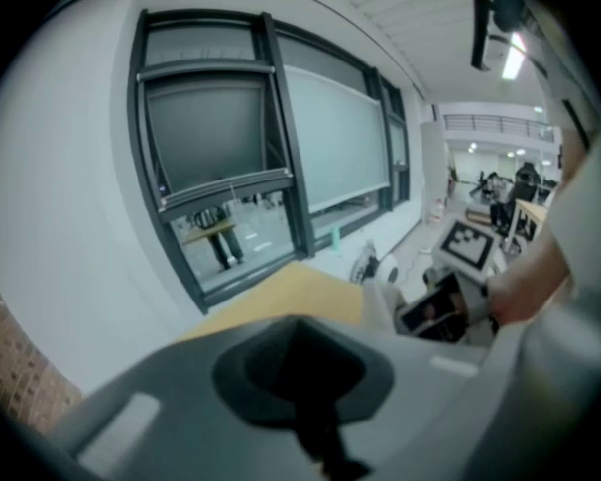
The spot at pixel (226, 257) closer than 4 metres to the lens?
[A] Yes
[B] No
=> A
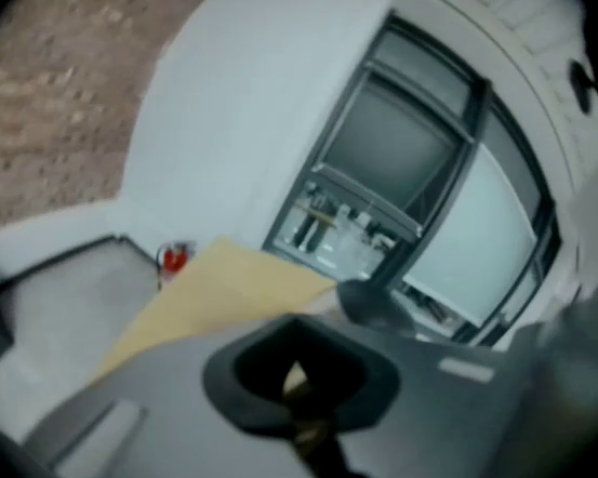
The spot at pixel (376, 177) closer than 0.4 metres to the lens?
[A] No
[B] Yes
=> A
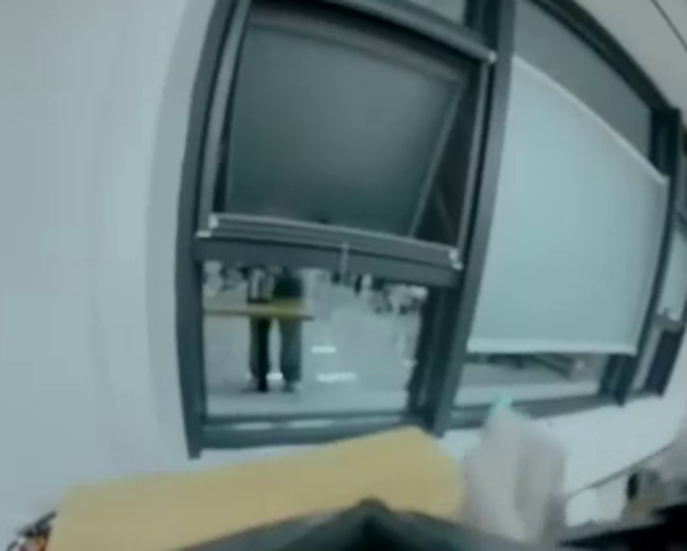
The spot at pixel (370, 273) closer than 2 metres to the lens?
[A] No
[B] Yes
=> B
